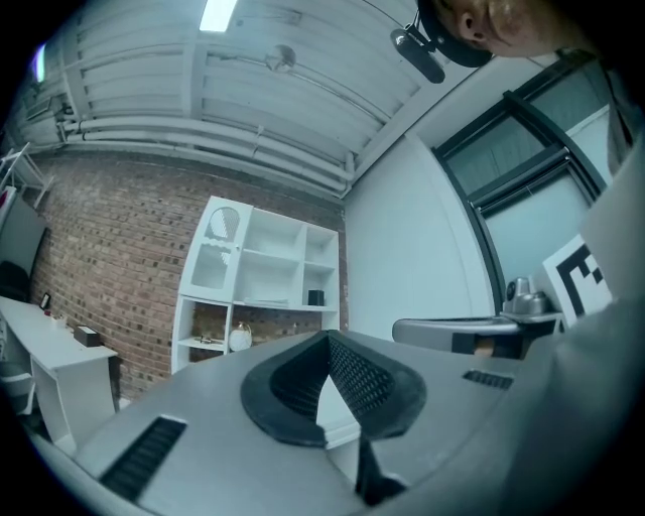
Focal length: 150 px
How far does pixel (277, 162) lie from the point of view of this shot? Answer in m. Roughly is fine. The camera is 1.3 m from pixel (277, 162).
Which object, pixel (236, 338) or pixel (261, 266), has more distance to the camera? pixel (261, 266)
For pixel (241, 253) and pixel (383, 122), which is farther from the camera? I think pixel (383, 122).
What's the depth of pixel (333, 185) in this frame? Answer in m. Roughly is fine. Pixel (333, 185) sits about 1.6 m away.
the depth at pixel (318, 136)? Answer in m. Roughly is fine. Around 1.4 m.
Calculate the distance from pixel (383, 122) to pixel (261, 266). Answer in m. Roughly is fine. Approximately 1.8 m.
